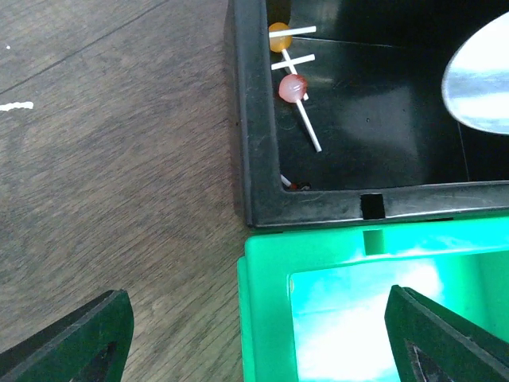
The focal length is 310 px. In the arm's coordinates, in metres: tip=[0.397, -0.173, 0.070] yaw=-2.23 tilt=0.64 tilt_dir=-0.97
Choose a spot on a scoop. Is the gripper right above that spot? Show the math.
Scoop: pixel (475, 76)
Going straight down, the gripper lands at: (259, 307)
Gap right in the image ≈ 0.095 m
Gap up in the image ≈ 0.088 m
Image right, in the arm's axes = (cos(yaw), sin(yaw)) = (cos(-2.23), sin(-2.23)) = (-0.612, -0.790)
Image up, in the arm's axes = (-sin(yaw), cos(yaw)) = (0.790, -0.612)
Move = gap right · image right + gap up · image up = 0.095 · (-0.612, -0.790) + 0.088 · (0.790, -0.612) = (0.011, -0.129) m
Target = tip + move = (0.397, -0.173) + (0.011, -0.129) = (0.408, -0.302) m
Length of the move = √(0.011² + (-0.129)²) = 0.129 m
Lined up (within 0.02 m)? 0.129 ≥ 0.02, so no
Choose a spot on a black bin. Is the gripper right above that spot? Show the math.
Black bin: pixel (396, 161)
Going straight down, the gripper lands at: (259, 307)
Gap right in the image ≈ 0.095 m
Gap up in the image ≈ 0.066 m
Image right, in the arm's axes = (cos(yaw), sin(yaw)) = (cos(-2.23), sin(-2.23)) = (-0.612, -0.790)
Image up, in the arm's axes = (-sin(yaw), cos(yaw)) = (0.790, -0.612)
Move = gap right · image right + gap up · image up = 0.095 · (-0.612, -0.790) + 0.066 · (0.790, -0.612) = (-0.006, -0.115) m
Target = tip + move = (0.397, -0.173) + (-0.006, -0.115) = (0.391, -0.288) m
Length of the move = √((-0.006)² + (-0.115)²) = 0.115 m
Lined up (within 0.02 m)? 0.115 ≥ 0.02, so no
